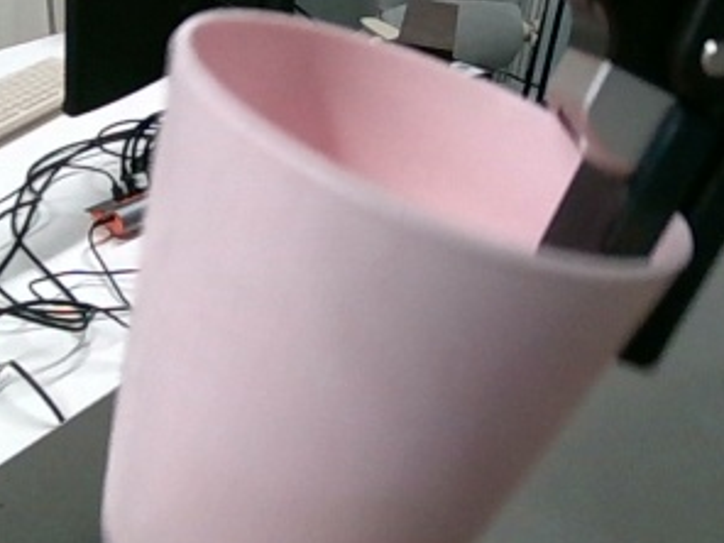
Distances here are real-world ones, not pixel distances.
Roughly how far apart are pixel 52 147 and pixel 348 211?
1.116 meters

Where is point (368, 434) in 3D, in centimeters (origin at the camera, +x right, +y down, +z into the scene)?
(0.1, 2.7, 15.8)

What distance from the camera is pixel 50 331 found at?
2.843ft

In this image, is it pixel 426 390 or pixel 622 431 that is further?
pixel 622 431

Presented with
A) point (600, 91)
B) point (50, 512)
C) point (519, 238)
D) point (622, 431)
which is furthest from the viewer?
point (622, 431)

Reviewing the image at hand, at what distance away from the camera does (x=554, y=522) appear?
2.402ft

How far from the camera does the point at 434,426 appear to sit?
0.157m

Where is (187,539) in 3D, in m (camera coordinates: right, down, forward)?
(-0.033, 0.051, 0.180)

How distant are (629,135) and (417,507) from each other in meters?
0.076

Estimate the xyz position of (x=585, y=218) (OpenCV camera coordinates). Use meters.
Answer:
(0.041, -0.010, 0.175)

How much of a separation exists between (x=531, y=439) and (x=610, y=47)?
0.070m

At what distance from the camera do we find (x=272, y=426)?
16.1 cm

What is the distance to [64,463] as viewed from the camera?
2.391 ft

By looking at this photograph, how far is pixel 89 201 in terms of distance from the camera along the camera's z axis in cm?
106.5

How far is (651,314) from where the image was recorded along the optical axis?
180mm

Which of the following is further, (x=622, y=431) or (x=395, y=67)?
(x=622, y=431)

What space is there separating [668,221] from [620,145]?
0.017 m

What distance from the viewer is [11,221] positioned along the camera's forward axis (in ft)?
3.331

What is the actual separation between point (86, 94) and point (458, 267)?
848 mm

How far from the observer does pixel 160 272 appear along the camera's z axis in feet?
0.540

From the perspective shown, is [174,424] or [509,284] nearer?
[509,284]

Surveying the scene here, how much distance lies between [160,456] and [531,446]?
0.069 meters

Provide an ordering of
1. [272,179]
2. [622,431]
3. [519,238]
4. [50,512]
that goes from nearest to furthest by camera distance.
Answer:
[272,179] < [519,238] < [50,512] < [622,431]
